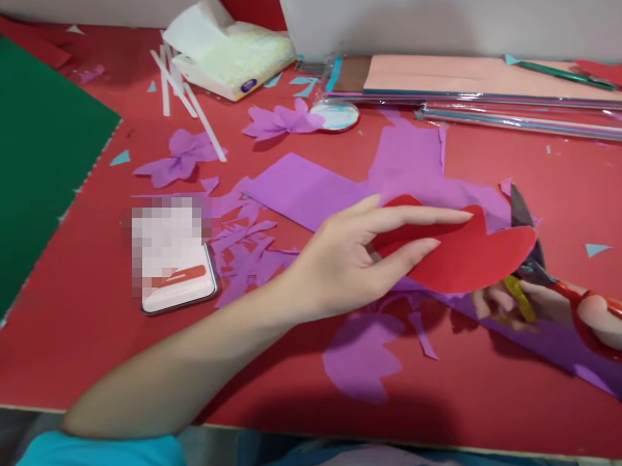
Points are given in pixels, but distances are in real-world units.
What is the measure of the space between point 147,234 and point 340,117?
29.5 centimetres

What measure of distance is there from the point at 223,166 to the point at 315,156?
0.114m

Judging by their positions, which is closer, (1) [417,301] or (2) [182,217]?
(1) [417,301]

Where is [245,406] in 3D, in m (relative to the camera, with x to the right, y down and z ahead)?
(-0.050, 0.194, 0.324)

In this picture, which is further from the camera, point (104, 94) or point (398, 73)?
point (104, 94)

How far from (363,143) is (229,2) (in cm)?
34.3

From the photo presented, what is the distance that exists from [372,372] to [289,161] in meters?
0.310

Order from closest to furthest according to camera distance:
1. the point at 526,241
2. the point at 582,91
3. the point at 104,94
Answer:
the point at 526,241, the point at 582,91, the point at 104,94

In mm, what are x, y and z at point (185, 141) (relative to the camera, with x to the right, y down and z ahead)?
(-158, -159, 457)

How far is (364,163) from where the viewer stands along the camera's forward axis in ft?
1.285

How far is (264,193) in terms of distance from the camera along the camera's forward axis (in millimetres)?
400

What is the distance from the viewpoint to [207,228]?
0.401 metres

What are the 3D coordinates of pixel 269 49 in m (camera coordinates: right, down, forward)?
(-0.057, -0.333, 0.438)

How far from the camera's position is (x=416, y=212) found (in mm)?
169

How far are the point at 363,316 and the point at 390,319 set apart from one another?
2.6 centimetres

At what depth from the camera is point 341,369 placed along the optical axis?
0.315 metres

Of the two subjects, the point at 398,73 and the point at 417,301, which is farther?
the point at 398,73

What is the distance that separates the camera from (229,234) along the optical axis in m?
0.391

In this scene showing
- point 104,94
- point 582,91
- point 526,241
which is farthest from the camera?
point 104,94

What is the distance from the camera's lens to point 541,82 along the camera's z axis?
333 millimetres

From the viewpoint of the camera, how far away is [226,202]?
40.7 cm

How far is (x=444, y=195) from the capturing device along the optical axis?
174 mm

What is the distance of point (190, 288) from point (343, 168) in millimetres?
232
